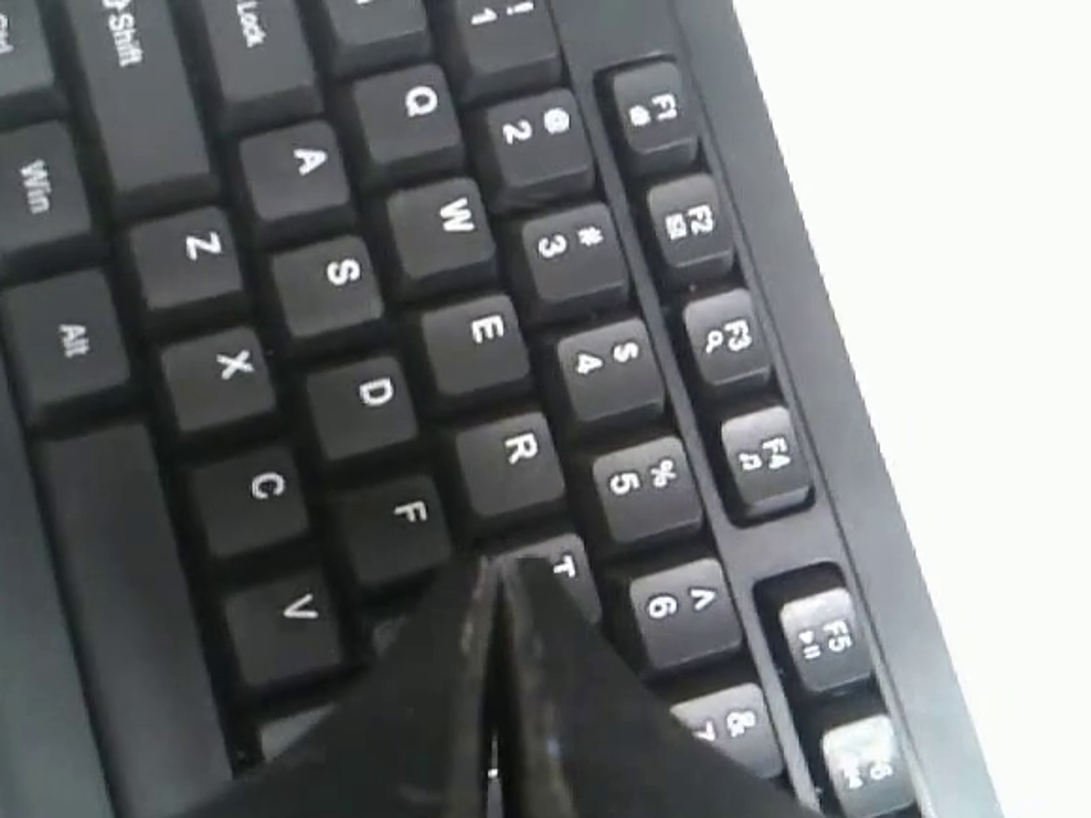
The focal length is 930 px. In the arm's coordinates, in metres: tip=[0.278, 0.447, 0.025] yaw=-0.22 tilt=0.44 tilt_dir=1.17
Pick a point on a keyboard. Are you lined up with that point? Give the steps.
Keyboard: pixel (296, 302)
Where the gripper would land: (486, 652)
Gap right in the picture ≈ -0.029 m
Gap up in the picture ≈ 0.051 m
Picture right, in the arm's axes = (cos(yaw), sin(yaw)) = (cos(-0.22), sin(-0.22)) = (0.976, -0.218)
Picture up, in the arm's axes = (-sin(yaw), cos(yaw)) = (0.218, 0.976)
Move = gap right × picture right + gap up × picture up = -0.029 × (0.976, -0.218) + 0.051 × (0.218, 0.976) = (-0.017, 0.056) m
Goal = tip + move = (0.278, 0.447) + (-0.017, 0.056) = (0.261, 0.503) m
Length of the move = √((-0.017)² + 0.056²) = 0.059 m
Lined up (within 0.02 m)? 0.059 ≥ 0.02, so no
